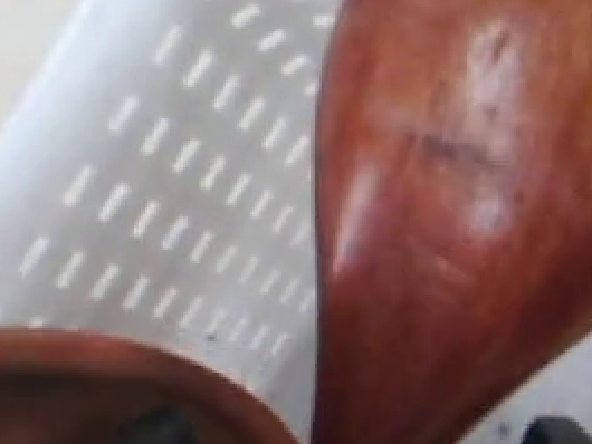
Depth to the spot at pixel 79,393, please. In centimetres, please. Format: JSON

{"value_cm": 11.5}

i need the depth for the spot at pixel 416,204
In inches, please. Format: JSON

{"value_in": 3.9}

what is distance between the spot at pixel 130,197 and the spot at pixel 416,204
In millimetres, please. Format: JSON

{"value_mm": 44}

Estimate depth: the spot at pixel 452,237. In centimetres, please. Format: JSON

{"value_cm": 9.8}

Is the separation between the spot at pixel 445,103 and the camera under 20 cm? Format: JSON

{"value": true}

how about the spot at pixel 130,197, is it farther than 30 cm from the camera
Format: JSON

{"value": false}

